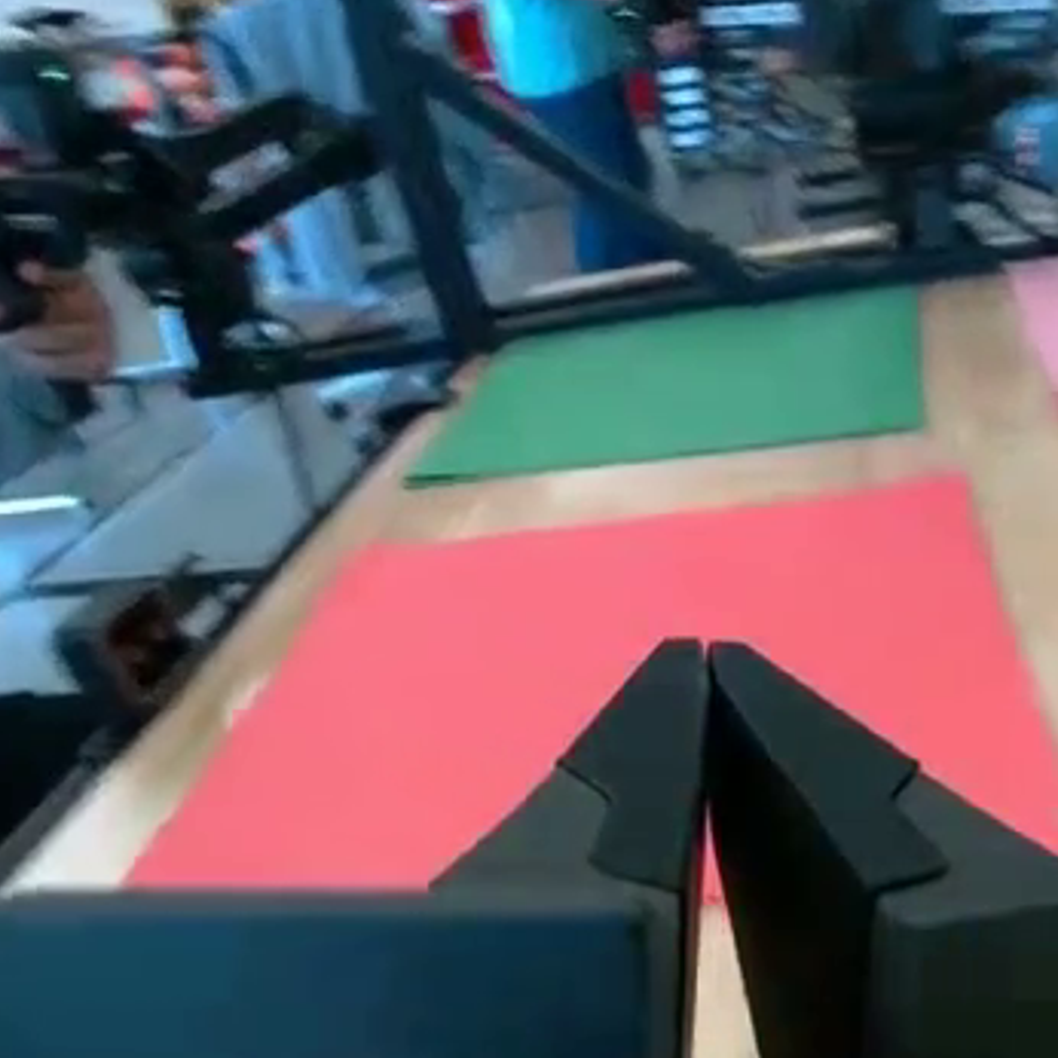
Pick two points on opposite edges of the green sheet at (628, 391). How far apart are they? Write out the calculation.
Physical size ≈ 30.4 cm
Endpoints: (458, 413), (919, 356)
Size in the image = √((919 - 458)² + (413 - 356)²) = 465 px
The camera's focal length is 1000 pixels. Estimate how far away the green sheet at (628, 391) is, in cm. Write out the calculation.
Depth = focal length · physical size / size in the image = 1000 · 30.4 / 465 = 65.4 cm
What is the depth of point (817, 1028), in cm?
6.9
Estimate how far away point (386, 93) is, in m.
0.710
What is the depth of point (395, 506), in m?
0.580
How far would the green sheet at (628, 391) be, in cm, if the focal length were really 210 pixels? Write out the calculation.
Depth = focal length · physical size / size in the image = 210 · 30.4 / 465 = 13.7 cm
